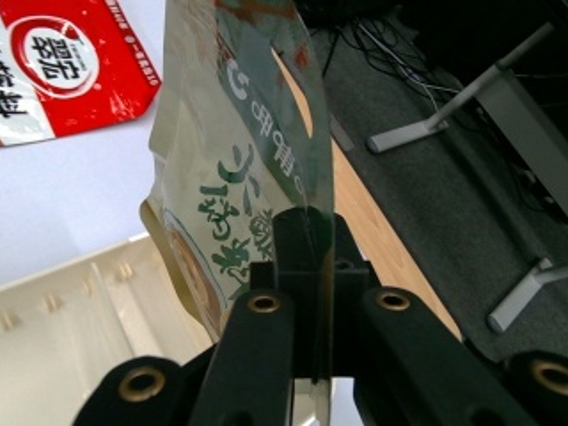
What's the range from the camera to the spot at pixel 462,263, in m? 1.45
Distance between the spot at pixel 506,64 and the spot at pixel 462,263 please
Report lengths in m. 0.72
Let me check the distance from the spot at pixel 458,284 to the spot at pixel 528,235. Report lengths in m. 0.56
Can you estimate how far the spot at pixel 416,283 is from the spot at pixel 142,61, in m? 0.36
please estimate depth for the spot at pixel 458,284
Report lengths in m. 1.39
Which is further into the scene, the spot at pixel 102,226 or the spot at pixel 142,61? spot at pixel 142,61
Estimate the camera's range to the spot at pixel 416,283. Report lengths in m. 0.43
